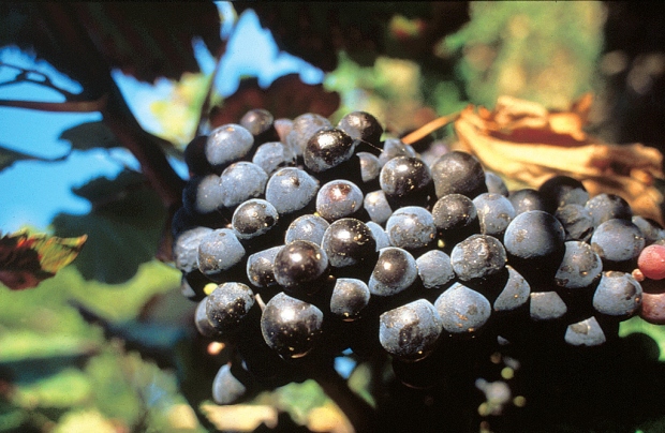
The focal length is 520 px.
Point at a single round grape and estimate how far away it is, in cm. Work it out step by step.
Pixel: (291, 326)
Opposite edges: (268, 301), (311, 349)
Size in pixels = sqrt((311 - 268)**2 + (349 - 301)**2) = 64 px
Actual size ~ 1.5 cm
Depth = focal length * actual size / size in pixels = 520 * 1.5 / 64 = 12.2 cm
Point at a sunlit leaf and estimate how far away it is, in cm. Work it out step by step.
Pixel: (276, 100)
Opposite edges: (212, 109), (338, 94)
Size in pixels = sqrt((338 - 212)**2 + (109 - 94)**2) = 127 px
Actual size ~ 4.4 cm
Depth = focal length * actual size / size in pixels = 520 * 4.4 / 127 = 18.0 cm
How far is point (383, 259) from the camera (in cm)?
12.1
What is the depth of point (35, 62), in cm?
16.2
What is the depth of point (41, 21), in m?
0.16
